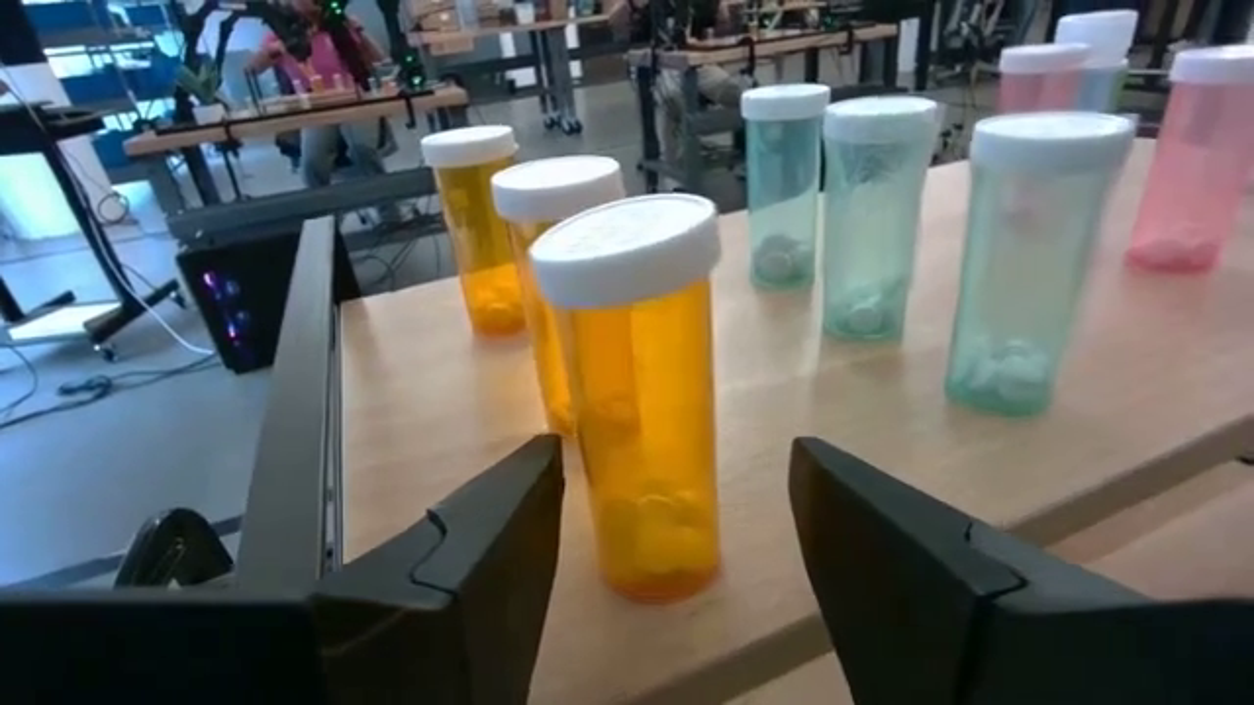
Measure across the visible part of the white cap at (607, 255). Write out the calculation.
True size ≈ 2.5 cm
Endpoints: (536, 272), (717, 230)
Apparent size = √((717 - 536)² + (272 - 230)²) = 186 px
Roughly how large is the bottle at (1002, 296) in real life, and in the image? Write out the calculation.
True size ≈ 6.2 cm
Endpoints: (969, 404), (1060, 114)
Apparent size = √((1060 - 969)² + (404 - 114)²) = 304 px
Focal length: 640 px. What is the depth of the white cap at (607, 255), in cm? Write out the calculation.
Distance from the camera = focal length · true size / apparent size = 640 · 2.5 / 186 = 8.6 cm
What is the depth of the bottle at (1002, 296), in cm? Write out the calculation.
Distance from the camera = focal length · true size / apparent size = 640 · 6.2 / 304 = 13.1 cm
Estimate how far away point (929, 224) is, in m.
0.25
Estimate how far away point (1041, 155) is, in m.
0.12
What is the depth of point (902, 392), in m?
0.15
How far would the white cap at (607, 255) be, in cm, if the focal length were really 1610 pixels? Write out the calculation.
Distance from the camera = focal length · true size / apparent size = 1610 · 2.5 / 186 = 21.6 cm
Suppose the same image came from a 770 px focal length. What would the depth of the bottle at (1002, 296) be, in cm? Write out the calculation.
Distance from the camera = focal length · true size / apparent size = 770 · 6.2 / 304 = 15.7 cm
